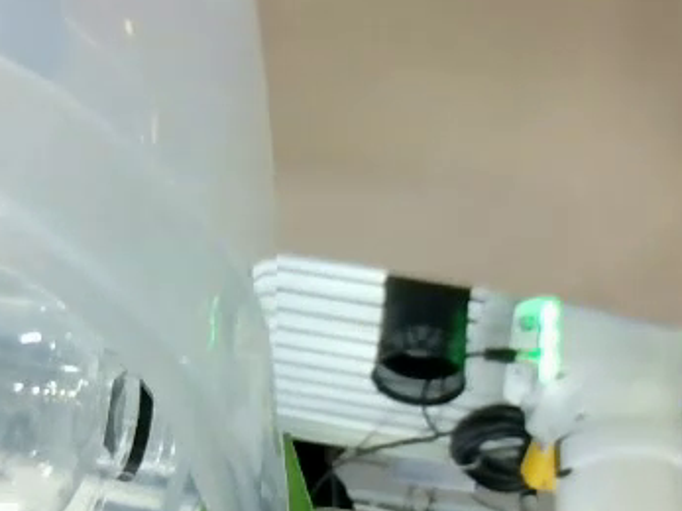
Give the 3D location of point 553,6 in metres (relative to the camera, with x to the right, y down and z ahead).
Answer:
(0.094, -0.108, 0.291)

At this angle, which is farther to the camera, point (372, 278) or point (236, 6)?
point (372, 278)

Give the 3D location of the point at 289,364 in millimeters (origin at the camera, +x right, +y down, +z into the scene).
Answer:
(-55, 120, 779)

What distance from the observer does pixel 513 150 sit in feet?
1.155

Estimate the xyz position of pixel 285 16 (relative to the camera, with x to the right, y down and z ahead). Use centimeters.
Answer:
(-2.3, -10.8, 31.2)

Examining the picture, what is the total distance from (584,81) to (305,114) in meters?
0.137

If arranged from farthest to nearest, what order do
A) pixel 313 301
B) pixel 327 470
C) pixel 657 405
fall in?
pixel 327 470 > pixel 313 301 > pixel 657 405

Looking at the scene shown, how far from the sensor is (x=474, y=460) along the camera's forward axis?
0.840 m

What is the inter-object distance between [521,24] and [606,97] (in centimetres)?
5.6

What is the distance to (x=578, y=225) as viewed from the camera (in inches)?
15.05

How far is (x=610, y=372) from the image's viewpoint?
1.770 ft

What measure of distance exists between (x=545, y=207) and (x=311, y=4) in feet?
0.537

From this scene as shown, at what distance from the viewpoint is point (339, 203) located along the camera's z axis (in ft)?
1.297

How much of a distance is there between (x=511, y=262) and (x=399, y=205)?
0.077 meters

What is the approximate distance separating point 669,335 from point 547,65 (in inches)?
13.53

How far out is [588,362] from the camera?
1.817ft

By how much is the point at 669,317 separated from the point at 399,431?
0.472 meters

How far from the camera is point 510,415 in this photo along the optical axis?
76.9 cm

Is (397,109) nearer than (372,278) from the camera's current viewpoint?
Yes

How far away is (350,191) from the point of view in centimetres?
38.8

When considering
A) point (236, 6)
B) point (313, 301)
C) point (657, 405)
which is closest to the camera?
point (236, 6)

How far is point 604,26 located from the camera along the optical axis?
0.293 metres

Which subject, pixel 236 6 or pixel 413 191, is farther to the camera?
pixel 413 191
